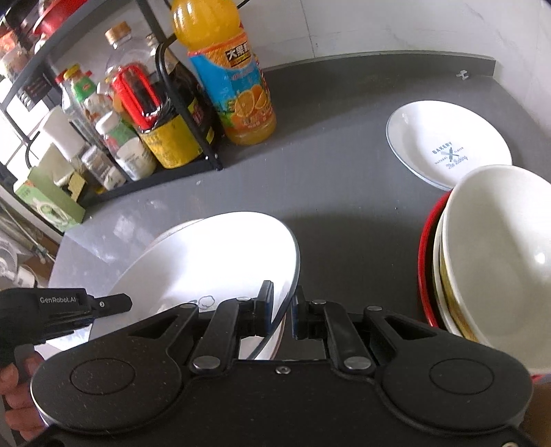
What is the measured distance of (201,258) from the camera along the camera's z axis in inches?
7.54

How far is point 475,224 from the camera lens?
158mm

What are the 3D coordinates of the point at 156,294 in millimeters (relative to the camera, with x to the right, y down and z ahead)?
(-105, 56, 187)

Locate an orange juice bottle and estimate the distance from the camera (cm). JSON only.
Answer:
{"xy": [234, 86], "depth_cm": 28.4}

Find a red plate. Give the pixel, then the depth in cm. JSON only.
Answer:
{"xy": [425, 261], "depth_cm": 14.7}

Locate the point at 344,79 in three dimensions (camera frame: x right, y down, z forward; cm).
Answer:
(11.7, -28.4, 42.2)

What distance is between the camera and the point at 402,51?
0.366 m

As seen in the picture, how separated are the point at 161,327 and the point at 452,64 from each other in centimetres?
60.2

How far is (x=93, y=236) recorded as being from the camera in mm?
377

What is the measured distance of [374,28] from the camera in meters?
0.339

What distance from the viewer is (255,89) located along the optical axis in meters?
0.305

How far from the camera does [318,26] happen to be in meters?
0.348

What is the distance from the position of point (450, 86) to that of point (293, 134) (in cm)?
33.4

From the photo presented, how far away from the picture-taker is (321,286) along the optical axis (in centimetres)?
24.0

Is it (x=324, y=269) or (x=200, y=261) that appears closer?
(x=200, y=261)

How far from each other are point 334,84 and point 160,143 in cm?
32.4

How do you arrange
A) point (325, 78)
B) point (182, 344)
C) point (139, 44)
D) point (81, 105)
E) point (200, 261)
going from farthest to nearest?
1. point (325, 78)
2. point (81, 105)
3. point (139, 44)
4. point (200, 261)
5. point (182, 344)

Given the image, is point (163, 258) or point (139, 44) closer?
point (163, 258)

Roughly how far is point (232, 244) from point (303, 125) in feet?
0.863
